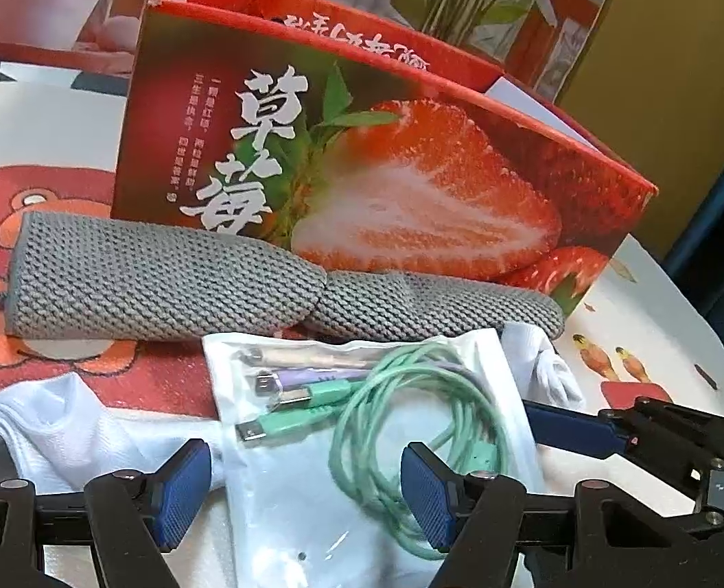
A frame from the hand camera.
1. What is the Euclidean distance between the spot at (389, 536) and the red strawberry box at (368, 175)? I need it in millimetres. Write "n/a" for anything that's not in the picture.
154 mm
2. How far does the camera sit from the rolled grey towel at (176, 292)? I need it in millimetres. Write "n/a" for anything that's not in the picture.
193 mm
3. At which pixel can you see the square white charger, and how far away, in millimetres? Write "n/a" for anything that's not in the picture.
n/a
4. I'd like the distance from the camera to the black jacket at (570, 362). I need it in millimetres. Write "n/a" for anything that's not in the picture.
n/a
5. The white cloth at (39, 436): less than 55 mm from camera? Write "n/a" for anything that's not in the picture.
no
